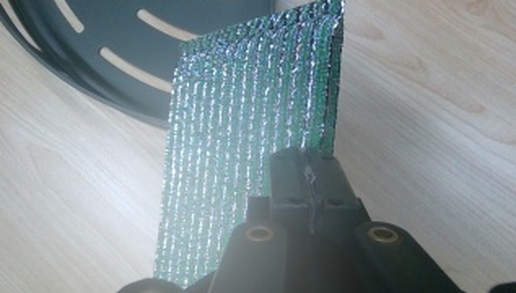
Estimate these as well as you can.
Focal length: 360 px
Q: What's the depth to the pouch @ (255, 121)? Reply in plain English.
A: I'd say 14.8 cm.
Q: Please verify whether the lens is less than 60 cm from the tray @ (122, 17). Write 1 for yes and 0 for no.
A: 1
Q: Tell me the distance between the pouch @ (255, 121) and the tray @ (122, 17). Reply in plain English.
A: Straight line: 18.2 cm.
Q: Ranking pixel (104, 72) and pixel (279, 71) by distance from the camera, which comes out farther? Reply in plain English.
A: I think pixel (104, 72).
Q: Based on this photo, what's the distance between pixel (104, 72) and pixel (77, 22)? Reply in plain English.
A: Estimated: 4.8 cm.
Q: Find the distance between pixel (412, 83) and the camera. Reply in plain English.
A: Its depth is about 24.4 cm.
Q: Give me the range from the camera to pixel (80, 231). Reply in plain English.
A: 24.9 cm or so.
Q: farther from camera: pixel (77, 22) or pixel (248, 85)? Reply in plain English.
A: Pixel (77, 22) is farther.
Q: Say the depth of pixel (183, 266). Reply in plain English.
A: It's 16.9 cm away.
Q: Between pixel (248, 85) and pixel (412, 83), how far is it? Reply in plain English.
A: Around 14.4 cm, point to point.
